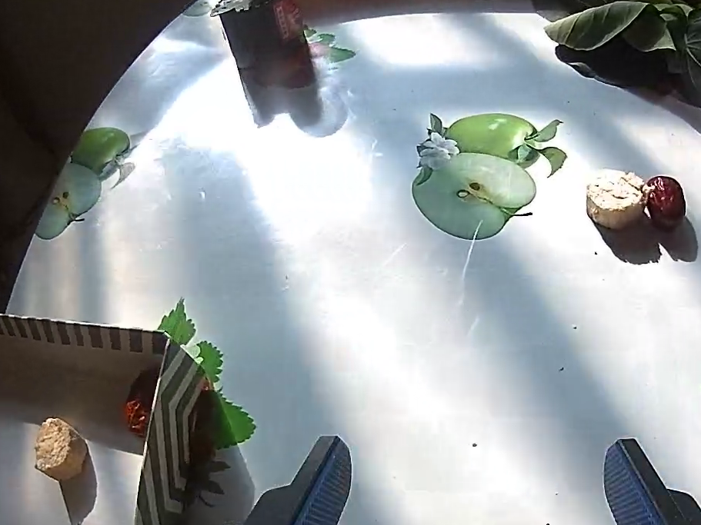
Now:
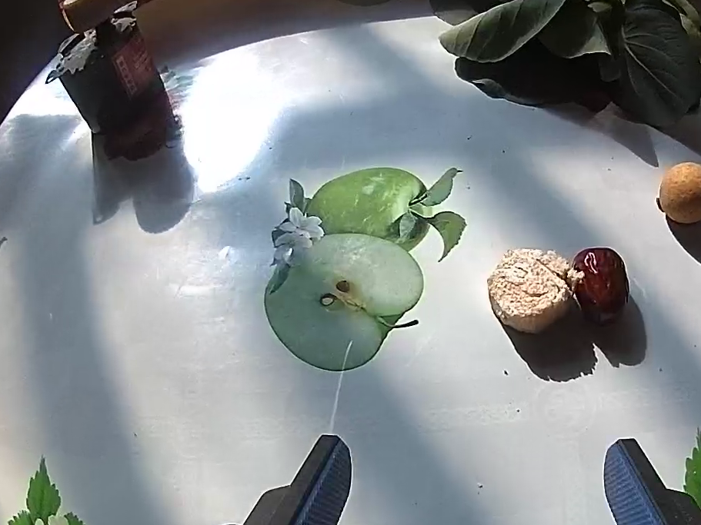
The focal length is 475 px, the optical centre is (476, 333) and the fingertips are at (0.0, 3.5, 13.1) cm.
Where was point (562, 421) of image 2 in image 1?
[637, 291]
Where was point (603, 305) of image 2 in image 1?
[667, 213]
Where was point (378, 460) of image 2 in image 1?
[500, 301]
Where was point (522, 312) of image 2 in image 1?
[611, 207]
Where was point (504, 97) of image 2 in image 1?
[593, 77]
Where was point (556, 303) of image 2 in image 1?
[634, 205]
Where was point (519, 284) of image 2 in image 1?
[608, 190]
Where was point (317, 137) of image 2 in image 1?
[449, 88]
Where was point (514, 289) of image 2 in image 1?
[604, 193]
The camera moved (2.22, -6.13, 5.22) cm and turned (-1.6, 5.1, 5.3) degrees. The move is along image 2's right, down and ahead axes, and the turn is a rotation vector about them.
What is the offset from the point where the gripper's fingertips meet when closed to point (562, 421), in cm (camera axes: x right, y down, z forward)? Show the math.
Match in image 1: (637, 291)
Lens distortion: small
Corrected for the turn = (637, 291) rotated by (1.6, -5.1, -5.3) degrees = (587, 266)
Shift in y = 266 - 421 = -155 px
Pixels from centre = 266 - 333 = -67 px
Depth = (focal length * move down - pixels from centre * move ahead) / shift = (475 * (-6.13) - (-67) * 5.22) / (-155) = (-2911.75 - (-349.74)) / (-155) = -2562.01 / (-155) = 16.5 cm
Right of the camera = (x - centre x) * depth / focal length = (562 - 476) * 16.5 / 475 = 3.0 cm
Down from the camera = (y - centre y) * depth / focal length = (421 - 333) * 16.5 / 475 = 3.1 cm
Offset = (right, down, depth) - fingertips = (3.0, 3.1, 16.5) - (0.0, 3.5, 13.1) = (3.0, -0.4, 3.4) cm
Would closing now pinch that exact spot? no
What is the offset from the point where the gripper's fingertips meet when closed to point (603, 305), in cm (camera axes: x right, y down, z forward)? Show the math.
Match in image 1: (667, 213)
Lens distortion: too large to triangulate
Depth by eye ≈ 16.2 cm
Right of the camera ≈ 4.5 cm
Down from the camera ≈ -1.0 cm
Offset = (right, down, depth) - fingertips = (4.5, -1.0, 16.2) - (0.0, 3.5, 13.1) = (4.5, -4.5, 3.1) cm
Would closing now pinch that exact spot? no
